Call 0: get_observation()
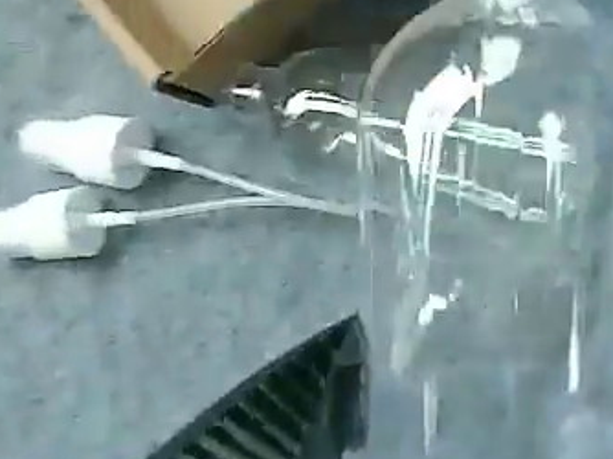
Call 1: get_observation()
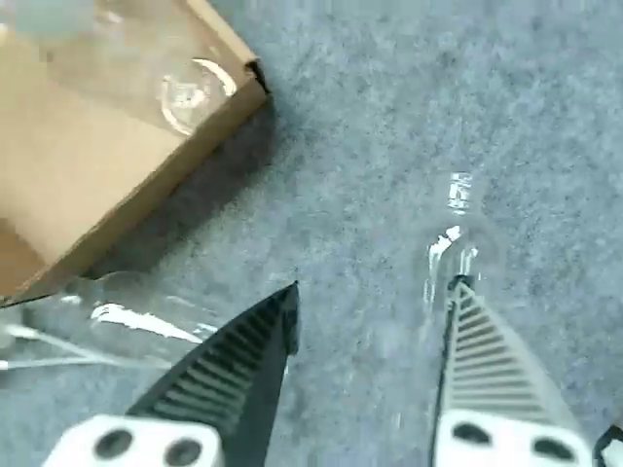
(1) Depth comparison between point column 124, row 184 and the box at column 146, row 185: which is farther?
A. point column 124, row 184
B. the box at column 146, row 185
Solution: A
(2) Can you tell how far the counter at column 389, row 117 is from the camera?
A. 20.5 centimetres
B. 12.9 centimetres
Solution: A
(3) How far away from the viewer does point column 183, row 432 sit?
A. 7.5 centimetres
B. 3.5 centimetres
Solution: A
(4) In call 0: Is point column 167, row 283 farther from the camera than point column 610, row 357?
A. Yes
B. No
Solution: A
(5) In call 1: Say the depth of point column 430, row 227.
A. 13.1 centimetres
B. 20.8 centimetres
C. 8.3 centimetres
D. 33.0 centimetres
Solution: B
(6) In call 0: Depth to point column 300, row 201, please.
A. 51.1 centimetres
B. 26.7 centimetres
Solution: B
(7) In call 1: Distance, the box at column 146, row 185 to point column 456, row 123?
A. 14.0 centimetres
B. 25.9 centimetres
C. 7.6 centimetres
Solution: A
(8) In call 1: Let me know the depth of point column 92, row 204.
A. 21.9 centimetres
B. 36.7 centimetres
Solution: A
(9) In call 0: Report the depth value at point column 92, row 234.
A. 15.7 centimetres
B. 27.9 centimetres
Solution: B
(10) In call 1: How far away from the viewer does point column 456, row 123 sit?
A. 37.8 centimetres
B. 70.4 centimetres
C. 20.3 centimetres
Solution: C
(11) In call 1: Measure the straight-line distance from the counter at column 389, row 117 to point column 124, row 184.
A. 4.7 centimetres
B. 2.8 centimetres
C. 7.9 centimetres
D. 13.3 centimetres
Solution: D
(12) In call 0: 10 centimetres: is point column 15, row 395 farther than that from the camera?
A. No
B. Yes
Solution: B
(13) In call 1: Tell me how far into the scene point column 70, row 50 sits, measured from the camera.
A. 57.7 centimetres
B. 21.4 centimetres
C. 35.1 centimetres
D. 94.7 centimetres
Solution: B
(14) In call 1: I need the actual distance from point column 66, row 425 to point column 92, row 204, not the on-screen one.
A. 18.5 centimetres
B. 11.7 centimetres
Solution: B
